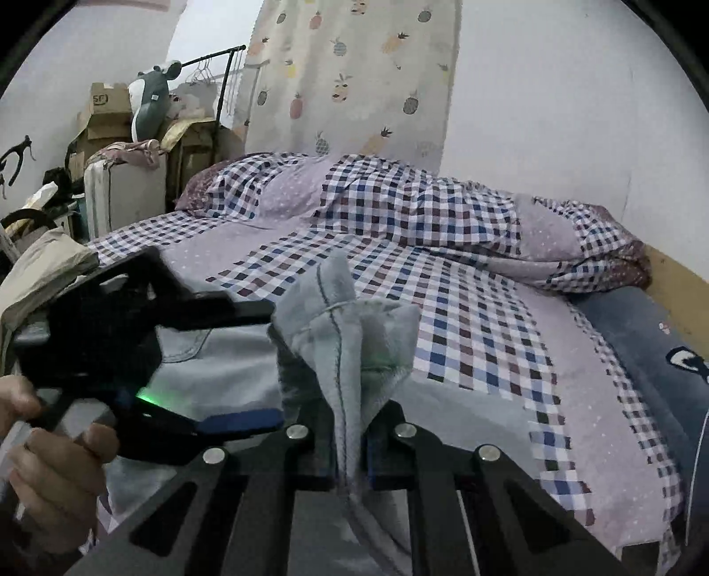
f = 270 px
Which one is closer up, the surface at [179, 292] or the surface at [496, 150]? Answer in a sentence.
The nearer one is the surface at [179, 292].

what depth is the surface at [343, 130] at
(Unit: inches) Tell me briefly.
Looks like 43.6 inches.

Which object, the surface at [284, 135] or the surface at [317, 159], has more distance to the camera? Answer in a sentence.
The surface at [284, 135] is the farther one.

How far do you reckon the surface at [343, 130] is from the surface at [284, 135]? (Unit: inches) Tell me briefly.
Around 12.7 inches, point to point.

What depth would a depth sensor at the camera report for the surface at [205, 253]? (Unit: inches) Tell me briefly.
Roughly 22.9 inches.

What's the z-distance of the surface at [304, 141] from the camera? (Unit: inches) Answer in a sentence.
The depth is 46.4 inches.

How far would I have to move to get from the surface at [205, 253] to the surface at [317, 159] in a straight line? (Unit: inches) Tell me briefly.
Straight line: 23.4 inches.

